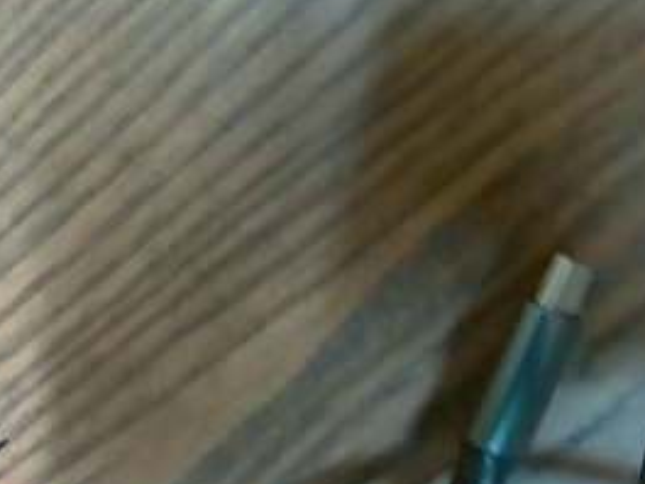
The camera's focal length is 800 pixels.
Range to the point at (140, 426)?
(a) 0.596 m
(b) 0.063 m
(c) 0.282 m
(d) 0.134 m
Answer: (d) 0.134 m
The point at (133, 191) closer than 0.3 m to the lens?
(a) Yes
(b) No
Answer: (a) Yes
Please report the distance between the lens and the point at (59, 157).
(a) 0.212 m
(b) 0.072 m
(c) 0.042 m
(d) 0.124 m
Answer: (d) 0.124 m
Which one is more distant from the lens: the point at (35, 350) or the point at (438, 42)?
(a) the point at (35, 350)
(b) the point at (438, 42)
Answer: (a) the point at (35, 350)
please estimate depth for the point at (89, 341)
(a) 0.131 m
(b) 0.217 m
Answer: (a) 0.131 m
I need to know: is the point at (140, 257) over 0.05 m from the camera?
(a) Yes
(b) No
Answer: (a) Yes
